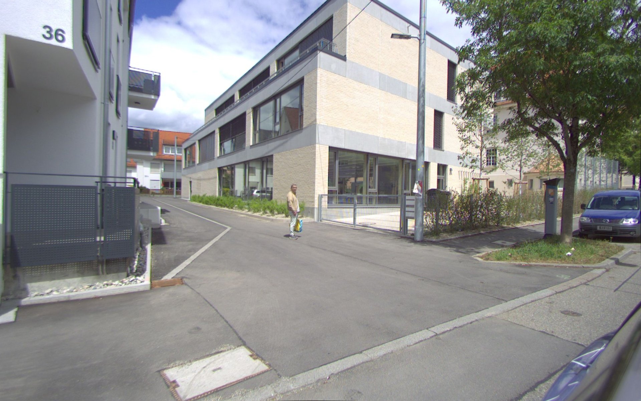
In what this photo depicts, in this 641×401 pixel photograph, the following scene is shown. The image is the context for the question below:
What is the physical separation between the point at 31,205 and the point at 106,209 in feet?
2.68

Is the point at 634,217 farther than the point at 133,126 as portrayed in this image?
No

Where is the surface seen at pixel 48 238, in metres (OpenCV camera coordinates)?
(-3.50, 0.53, 4.34)

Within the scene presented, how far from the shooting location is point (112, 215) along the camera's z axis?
15.7 feet

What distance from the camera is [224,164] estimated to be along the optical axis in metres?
28.7

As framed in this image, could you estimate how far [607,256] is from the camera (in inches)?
297

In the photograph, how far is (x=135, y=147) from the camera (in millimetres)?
17127

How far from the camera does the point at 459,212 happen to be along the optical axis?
37.5ft

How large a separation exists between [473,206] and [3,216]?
12.1 m

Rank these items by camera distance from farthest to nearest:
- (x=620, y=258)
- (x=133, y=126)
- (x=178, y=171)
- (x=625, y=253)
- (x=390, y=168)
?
(x=178, y=171)
(x=390, y=168)
(x=133, y=126)
(x=625, y=253)
(x=620, y=258)

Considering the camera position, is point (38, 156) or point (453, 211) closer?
point (38, 156)

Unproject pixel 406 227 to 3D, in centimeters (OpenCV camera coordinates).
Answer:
(307, 101, 1123)

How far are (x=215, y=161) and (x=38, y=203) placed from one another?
2781 cm

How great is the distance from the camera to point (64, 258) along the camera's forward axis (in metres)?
4.51

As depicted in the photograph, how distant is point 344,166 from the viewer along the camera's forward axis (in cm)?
2698

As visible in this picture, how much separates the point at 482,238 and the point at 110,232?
9930 mm

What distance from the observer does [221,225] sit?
1408 centimetres

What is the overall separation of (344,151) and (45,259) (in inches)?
623

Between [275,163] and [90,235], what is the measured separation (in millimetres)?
14434

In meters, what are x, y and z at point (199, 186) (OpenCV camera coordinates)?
(-12.81, -1.03, 36.47)

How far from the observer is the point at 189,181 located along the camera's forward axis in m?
41.7

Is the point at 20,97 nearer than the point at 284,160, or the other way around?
the point at 20,97

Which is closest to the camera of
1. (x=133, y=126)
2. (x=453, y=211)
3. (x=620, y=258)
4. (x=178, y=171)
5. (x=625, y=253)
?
(x=620, y=258)
